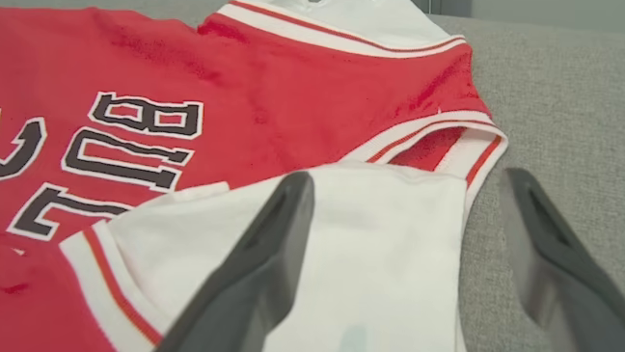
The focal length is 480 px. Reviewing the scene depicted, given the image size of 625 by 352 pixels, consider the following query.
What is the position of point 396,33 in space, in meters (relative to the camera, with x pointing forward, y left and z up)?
(0.291, -0.053, 0.090)

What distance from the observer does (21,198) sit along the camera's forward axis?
0.757 ft

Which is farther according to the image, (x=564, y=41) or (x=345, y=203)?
(x=564, y=41)

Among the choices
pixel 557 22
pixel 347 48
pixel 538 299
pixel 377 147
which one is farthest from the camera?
pixel 557 22

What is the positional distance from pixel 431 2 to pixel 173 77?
0.456 m

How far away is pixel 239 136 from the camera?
24.0 cm

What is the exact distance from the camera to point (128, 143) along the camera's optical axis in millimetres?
246

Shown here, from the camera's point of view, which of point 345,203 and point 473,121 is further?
point 473,121

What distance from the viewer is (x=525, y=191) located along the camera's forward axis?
3.63 inches

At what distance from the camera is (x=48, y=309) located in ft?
0.622

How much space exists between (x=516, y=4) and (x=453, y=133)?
18.10 inches

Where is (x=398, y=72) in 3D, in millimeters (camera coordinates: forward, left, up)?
(253, -47, 56)

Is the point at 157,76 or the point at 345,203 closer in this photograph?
the point at 345,203

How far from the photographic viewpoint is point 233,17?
296 mm

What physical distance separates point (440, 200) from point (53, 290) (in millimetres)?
148

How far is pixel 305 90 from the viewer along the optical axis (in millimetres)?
253

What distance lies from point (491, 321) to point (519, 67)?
6.34 inches

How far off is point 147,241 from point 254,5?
177mm

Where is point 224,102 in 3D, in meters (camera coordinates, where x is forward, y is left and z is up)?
(0.260, 0.046, 0.039)

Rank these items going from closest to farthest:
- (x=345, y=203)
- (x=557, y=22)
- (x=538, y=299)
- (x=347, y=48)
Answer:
(x=538, y=299), (x=345, y=203), (x=347, y=48), (x=557, y=22)

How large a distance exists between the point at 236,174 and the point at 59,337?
0.088 meters

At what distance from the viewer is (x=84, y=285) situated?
18.8 centimetres

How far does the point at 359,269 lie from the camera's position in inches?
6.52
